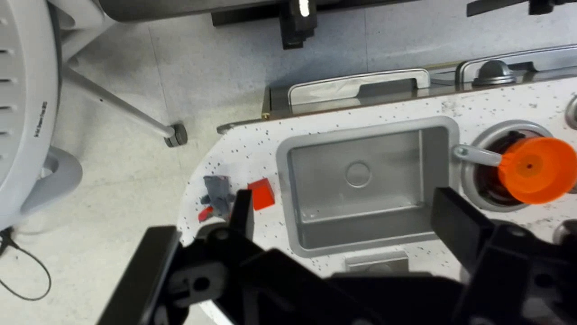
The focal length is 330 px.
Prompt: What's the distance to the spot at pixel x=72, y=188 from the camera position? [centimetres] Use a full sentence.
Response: The distance between the lens and the spot at pixel x=72, y=188 is 61.2 cm.

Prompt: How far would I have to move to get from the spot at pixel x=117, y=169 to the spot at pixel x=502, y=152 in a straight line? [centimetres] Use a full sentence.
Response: The distance separating the spot at pixel x=117, y=169 and the spot at pixel x=502, y=152 is roughly 98.0 cm.

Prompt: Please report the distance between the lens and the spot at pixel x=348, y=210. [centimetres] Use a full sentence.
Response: The spot at pixel x=348, y=210 has a depth from the camera of 55.3 cm.

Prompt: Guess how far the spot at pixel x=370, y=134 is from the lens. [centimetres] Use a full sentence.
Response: The depth of the spot at pixel x=370, y=134 is 44.8 cm.

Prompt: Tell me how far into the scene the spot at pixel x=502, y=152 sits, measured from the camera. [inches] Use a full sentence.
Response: Measured from the camera, the spot at pixel x=502, y=152 is 17.3 in away.

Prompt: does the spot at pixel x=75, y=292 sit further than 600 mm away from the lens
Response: Yes

